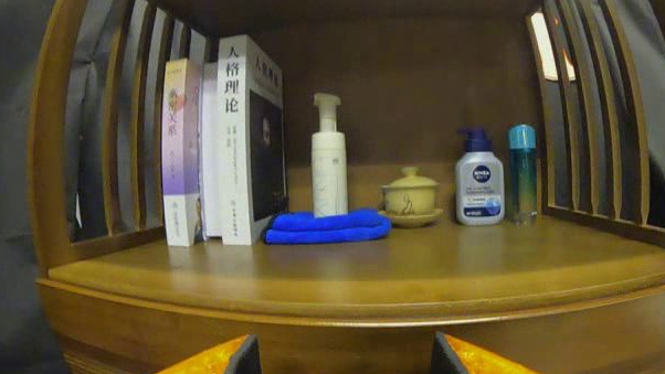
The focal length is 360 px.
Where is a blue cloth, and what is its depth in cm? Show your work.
Location: (295, 230)
Edges: (267, 230), (390, 223)
Apparent size = √((390 - 267)² + (230 - 223)²) = 123 px
Real size ≈ 13.3 cm
Distance = focal length · real size / apparent size = 360 · 13.3 / 123 = 38.9 cm
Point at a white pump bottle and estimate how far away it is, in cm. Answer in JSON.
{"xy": [329, 143], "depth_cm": 43.9}
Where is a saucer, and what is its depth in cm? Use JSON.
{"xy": [409, 221], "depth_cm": 44.2}
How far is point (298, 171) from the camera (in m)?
0.54
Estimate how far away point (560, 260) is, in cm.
24.5
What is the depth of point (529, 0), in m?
0.41
